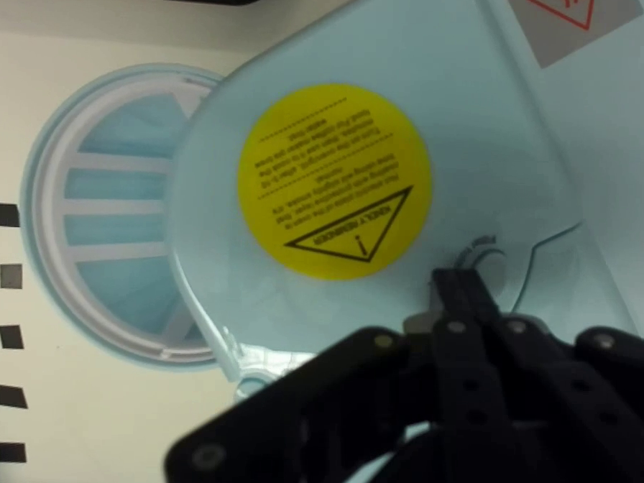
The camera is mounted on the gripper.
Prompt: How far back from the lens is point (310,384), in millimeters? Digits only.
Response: 106

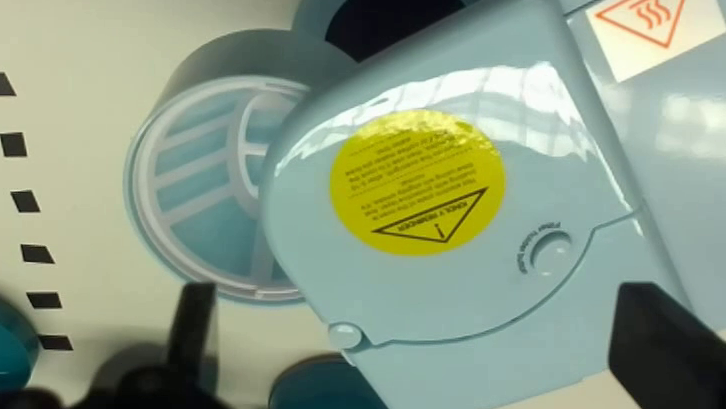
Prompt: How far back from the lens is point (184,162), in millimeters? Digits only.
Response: 316

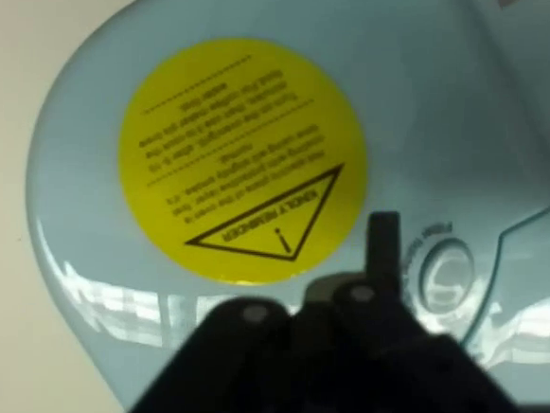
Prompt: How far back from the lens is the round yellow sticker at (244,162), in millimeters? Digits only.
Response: 179

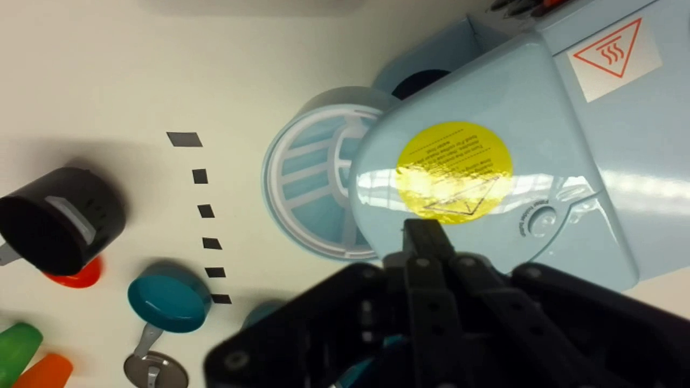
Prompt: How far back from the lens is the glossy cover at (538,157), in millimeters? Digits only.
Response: 214

